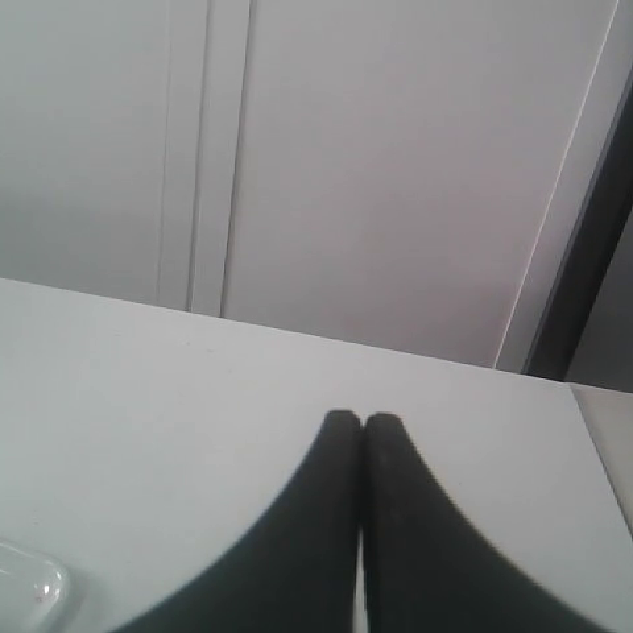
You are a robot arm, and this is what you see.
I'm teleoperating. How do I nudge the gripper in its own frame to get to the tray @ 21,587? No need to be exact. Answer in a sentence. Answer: Measured from the fingertips in the gripper frame, the tray @ 21,587 lies 219 mm to the left, 260 mm down and 234 mm forward.
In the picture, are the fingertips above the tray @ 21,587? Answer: Yes.
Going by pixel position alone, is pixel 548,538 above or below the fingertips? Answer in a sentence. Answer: Pixel 548,538 appears below the fingertips in the photo.
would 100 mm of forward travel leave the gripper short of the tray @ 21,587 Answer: Yes
